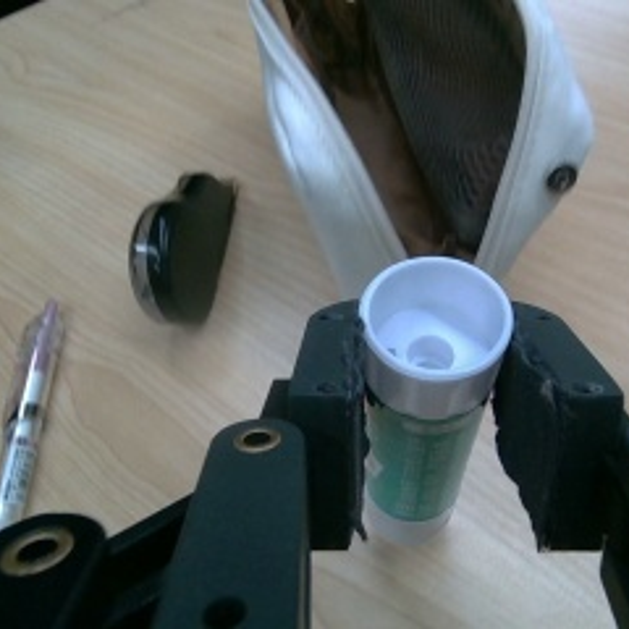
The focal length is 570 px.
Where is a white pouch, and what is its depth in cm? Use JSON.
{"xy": [433, 121], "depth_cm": 21.7}
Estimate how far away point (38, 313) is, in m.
0.248
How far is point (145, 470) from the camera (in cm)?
20.0
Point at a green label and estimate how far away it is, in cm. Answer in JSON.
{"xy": [418, 457], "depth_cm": 11.1}
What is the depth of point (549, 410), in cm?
7.7
